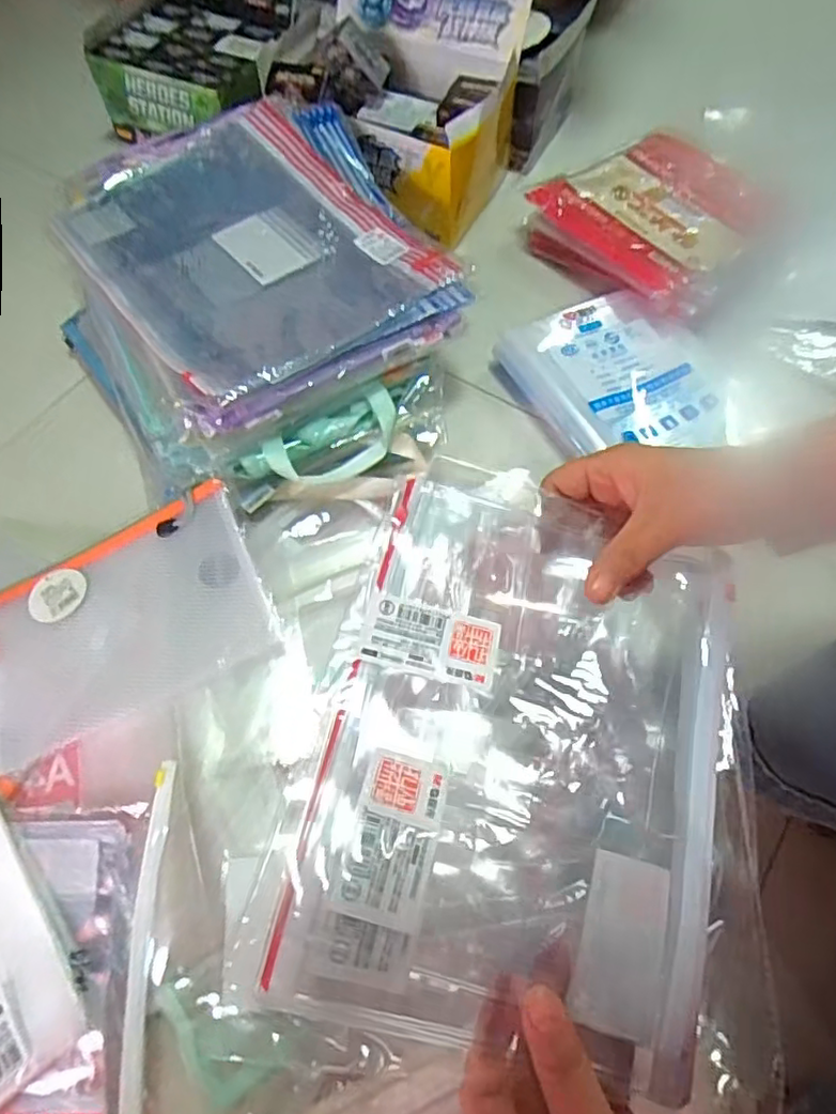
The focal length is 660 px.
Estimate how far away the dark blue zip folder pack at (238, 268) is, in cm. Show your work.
Endpoints: (169, 138), (355, 377)
Physical size ≈ 29.2 cm
Size in the image = √((355 − 169)² + (377 − 138)²) = 303 px
Depth = focal length × physical size ÷ size in the image = 660 × 29.2 ÷ 303 = 63.6 cm
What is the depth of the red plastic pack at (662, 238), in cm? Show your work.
Endpoints: (535, 186), (741, 280)
Physical size ≈ 26.3 cm
Size in the image = √((741 − 535)² + (280 − 186)²) = 226 px
Depth = focal length × physical size ÷ size in the image = 660 × 26.3 ÷ 226 = 76.8 cm
